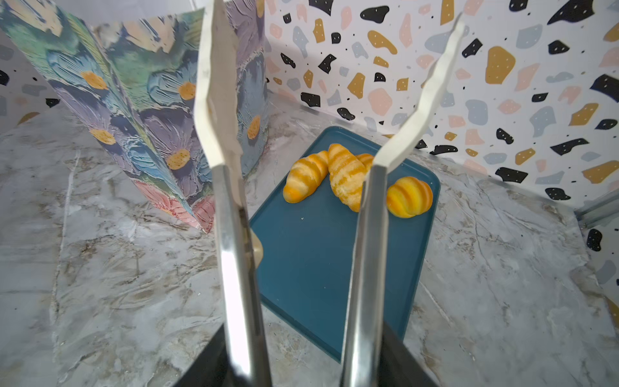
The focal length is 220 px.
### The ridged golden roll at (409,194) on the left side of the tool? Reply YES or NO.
NO

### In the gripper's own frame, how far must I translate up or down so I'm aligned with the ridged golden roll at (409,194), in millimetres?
down 84

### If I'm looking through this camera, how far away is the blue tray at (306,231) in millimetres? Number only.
361

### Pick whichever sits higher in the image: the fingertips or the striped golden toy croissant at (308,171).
the striped golden toy croissant at (308,171)

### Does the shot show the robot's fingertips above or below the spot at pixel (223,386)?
above

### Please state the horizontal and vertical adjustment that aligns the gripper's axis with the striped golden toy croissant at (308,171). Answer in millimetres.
right 11, down 58

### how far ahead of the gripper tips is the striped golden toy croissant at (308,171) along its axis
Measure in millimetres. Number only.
302

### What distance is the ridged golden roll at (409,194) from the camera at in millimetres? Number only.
372

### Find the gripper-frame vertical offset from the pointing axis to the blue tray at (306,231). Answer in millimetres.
down 131

